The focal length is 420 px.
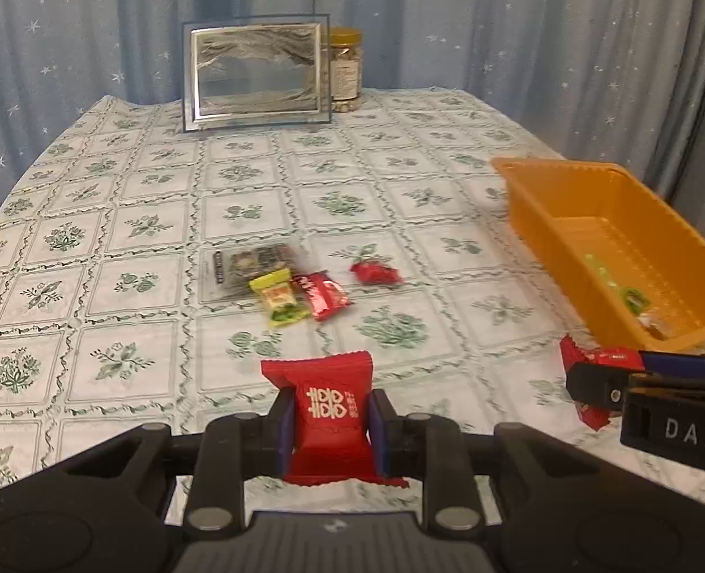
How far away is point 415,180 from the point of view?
48.4cm

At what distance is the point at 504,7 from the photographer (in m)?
0.792

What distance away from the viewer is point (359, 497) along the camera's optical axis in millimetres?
216

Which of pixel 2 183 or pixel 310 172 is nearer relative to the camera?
pixel 310 172

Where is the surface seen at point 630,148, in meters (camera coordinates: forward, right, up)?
(1.101, 0.903, 0.449)

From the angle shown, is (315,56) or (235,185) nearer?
(235,185)

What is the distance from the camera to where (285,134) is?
572 millimetres

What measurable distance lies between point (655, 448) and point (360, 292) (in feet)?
0.849

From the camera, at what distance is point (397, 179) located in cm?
48.2

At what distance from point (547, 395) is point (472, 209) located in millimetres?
238

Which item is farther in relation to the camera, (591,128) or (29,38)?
(591,128)

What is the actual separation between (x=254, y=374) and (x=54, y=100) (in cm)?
78.9

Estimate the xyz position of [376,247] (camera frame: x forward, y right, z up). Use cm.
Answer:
(38.9, 2.2, 3.6)

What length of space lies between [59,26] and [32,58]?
8.8 centimetres

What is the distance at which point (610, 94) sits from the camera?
1.021 m

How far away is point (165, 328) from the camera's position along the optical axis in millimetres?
297

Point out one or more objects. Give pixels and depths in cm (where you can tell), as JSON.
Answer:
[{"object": "red wrapper", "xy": [323, 293], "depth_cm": 31.7}, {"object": "small red packet", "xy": [325, 410], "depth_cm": 14.1}, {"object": "clear flat pack", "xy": [249, 270]}, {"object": "yellow-green candy", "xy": [280, 299], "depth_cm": 31.2}, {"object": "table", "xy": [148, 208], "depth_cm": 41.3}, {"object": "jar", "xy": [346, 69], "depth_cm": 61.7}]

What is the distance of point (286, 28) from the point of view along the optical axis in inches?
20.67
